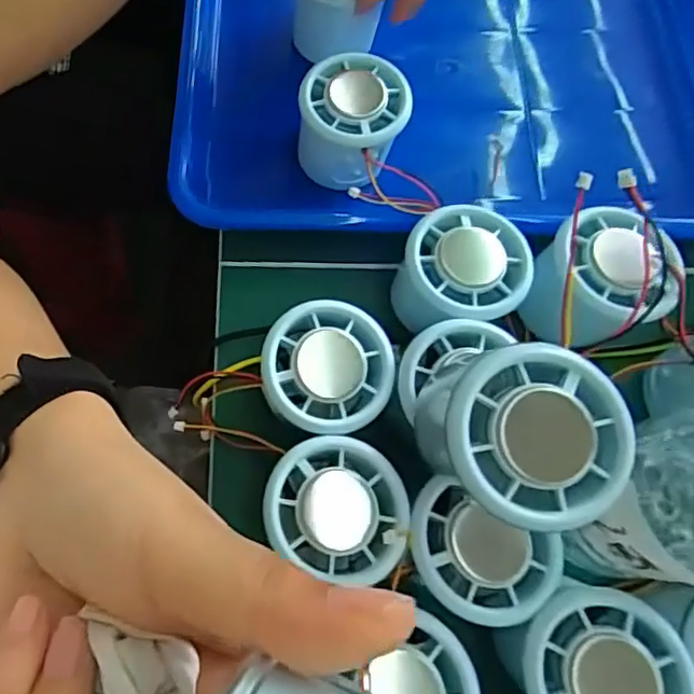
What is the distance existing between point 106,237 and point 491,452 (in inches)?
25.59

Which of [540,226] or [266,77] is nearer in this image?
[540,226]

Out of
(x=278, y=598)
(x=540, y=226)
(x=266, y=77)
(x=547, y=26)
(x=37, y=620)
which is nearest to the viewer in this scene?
(x=278, y=598)

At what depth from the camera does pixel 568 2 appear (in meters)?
0.417

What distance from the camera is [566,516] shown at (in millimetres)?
220

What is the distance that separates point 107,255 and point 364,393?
1.935ft

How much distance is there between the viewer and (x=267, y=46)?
48.4 cm

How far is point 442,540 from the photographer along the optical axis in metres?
0.270

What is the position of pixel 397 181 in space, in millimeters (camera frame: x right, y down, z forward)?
(24, -87, 321)

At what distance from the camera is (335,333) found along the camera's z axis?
10.91 inches

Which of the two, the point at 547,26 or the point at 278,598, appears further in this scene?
the point at 547,26

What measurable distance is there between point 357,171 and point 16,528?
9.44 inches

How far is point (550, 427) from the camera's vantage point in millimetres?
262

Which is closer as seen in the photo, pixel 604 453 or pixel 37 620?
pixel 37 620

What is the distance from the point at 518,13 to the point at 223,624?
40.9 centimetres

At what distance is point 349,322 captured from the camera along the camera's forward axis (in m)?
0.283

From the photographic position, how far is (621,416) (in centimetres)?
22.5

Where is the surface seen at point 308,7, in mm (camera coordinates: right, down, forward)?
(-22, -197, 338)

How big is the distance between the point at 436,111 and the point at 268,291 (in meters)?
0.155

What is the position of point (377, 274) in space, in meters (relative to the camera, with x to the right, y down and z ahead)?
(0.014, -0.043, 0.355)

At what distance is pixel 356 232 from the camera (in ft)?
1.067

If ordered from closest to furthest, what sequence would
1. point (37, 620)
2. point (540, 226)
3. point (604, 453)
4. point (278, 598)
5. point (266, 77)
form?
point (278, 598), point (37, 620), point (604, 453), point (540, 226), point (266, 77)

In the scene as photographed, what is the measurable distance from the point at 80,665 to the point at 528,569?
0.179 metres
